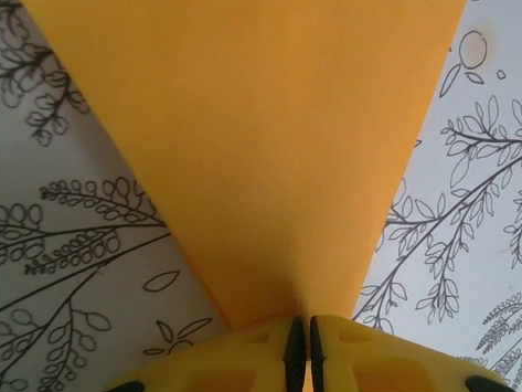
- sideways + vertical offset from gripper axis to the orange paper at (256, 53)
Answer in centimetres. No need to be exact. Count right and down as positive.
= -1, -6
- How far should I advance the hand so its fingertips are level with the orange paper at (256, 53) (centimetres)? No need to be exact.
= 1
